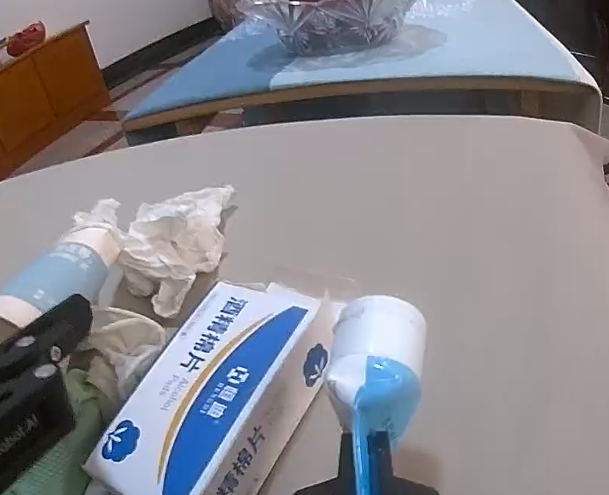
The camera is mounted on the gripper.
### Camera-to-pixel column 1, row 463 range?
Roughly 9 centimetres.

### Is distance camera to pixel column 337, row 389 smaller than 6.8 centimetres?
No.

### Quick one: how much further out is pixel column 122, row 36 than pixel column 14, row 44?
Pixel column 122, row 36 is farther by 85 centimetres.

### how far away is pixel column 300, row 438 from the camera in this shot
Its depth is about 18 centimetres.

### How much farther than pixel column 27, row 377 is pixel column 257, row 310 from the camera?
Something like 8 centimetres.

